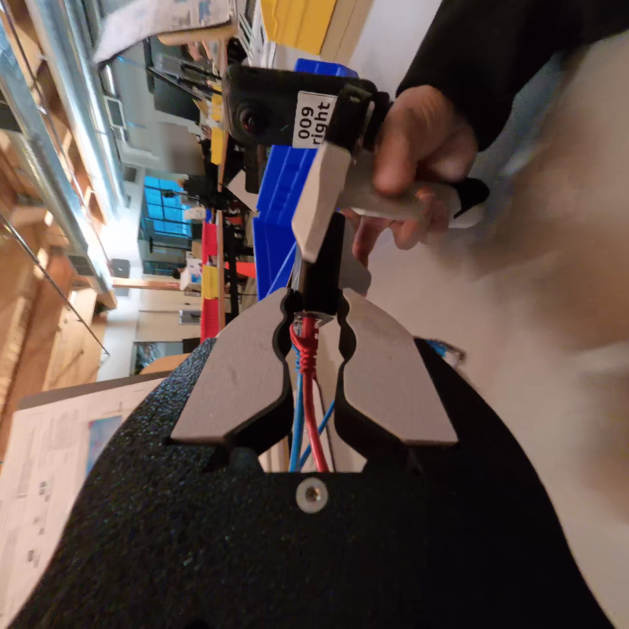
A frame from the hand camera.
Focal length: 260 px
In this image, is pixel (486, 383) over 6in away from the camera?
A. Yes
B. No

A. Yes

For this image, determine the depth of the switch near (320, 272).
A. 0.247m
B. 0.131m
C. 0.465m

B. 0.131m

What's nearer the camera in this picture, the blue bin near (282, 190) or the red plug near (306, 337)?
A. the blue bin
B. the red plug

B. the red plug

